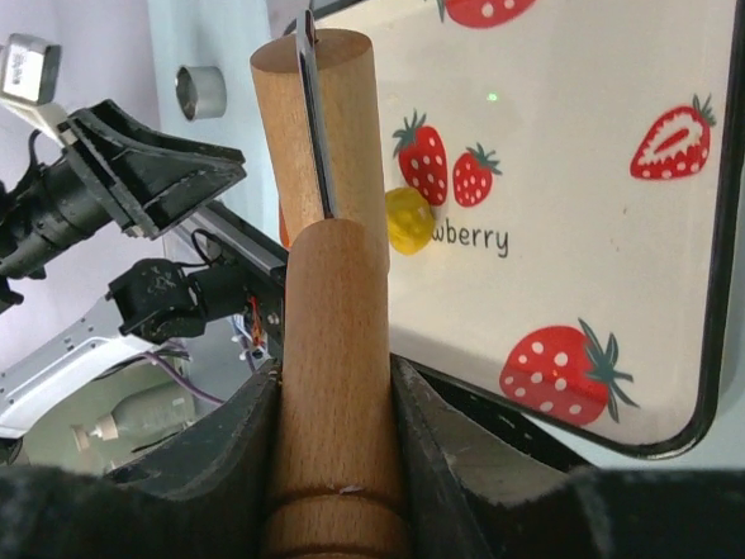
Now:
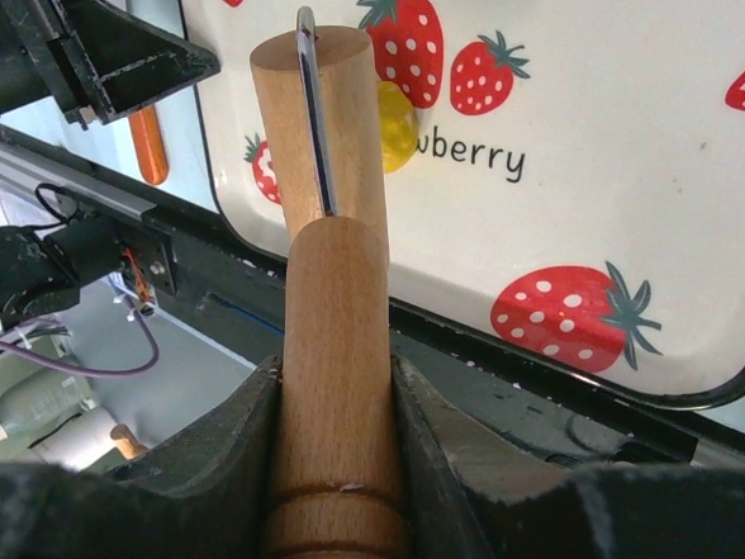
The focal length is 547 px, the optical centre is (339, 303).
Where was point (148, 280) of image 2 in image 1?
[264, 327]
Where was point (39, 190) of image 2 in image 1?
[195, 234]
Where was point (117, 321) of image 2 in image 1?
[231, 357]
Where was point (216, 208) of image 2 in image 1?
hidden
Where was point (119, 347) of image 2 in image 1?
[227, 380]
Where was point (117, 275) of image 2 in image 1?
[239, 317]
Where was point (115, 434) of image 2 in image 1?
hidden
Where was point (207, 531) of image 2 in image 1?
on the gripper
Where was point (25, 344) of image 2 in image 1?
[153, 360]
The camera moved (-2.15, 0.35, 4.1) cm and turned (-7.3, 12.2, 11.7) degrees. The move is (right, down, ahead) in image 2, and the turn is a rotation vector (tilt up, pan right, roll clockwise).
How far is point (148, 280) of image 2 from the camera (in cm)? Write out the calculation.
In image 1: (264, 327)
Lens distortion: small
Corrected for the turn = (264, 327) rotated by (7.3, -12.2, -11.7) degrees = (140, 285)
Disparity in x = 140 - 148 = -8 px, too small to triangulate
Depth by eye ~ 57.8 cm
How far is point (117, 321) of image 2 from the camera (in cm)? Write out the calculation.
In image 1: (231, 357)
Lens distortion: small
Corrected for the turn = (231, 357) rotated by (7.3, -12.2, -11.7) degrees = (112, 323)
Disparity in x = 112 - 117 = -5 px, too small to triangulate
Depth by eye ~ 71.9 cm
